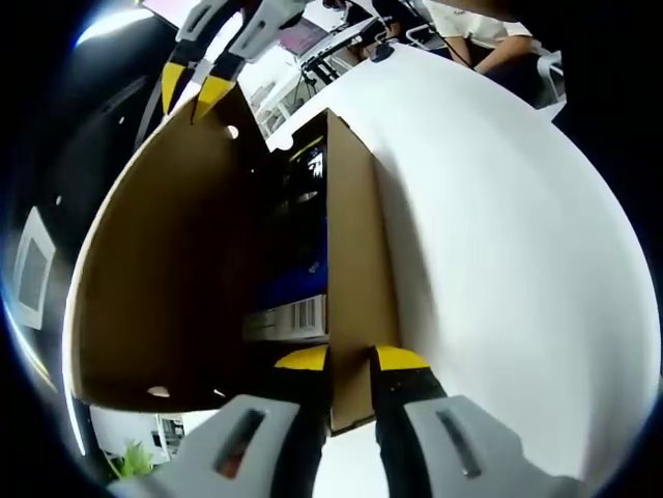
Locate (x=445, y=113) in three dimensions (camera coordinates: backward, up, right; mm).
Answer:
(-216, 177, 129)

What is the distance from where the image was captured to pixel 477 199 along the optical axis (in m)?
0.162

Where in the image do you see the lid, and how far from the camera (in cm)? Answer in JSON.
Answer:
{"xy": [176, 270], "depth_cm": 14.6}

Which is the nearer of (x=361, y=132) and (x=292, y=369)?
(x=292, y=369)

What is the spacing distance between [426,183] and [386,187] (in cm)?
4.8

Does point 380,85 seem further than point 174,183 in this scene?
Yes

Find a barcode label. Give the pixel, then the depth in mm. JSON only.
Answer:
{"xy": [288, 317], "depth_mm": 169}

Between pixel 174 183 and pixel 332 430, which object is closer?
pixel 332 430

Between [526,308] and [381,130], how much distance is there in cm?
28.8

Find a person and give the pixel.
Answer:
(481,26)

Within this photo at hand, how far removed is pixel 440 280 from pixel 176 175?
0.794ft

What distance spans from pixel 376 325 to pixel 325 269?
0.193ft

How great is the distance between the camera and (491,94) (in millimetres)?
176

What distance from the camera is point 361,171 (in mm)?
214

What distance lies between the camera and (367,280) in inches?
5.93

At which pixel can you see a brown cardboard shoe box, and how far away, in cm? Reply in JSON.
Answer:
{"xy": [357, 239], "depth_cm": 16.0}

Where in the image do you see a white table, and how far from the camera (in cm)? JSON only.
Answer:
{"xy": [497, 239], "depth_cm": 14.0}

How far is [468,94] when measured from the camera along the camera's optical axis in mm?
200

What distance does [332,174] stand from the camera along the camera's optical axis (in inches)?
6.21

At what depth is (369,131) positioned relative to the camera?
11.82 inches

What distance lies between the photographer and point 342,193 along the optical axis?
162 millimetres

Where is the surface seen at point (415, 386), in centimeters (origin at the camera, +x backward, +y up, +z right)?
(-7.0, -5.2, 2.8)
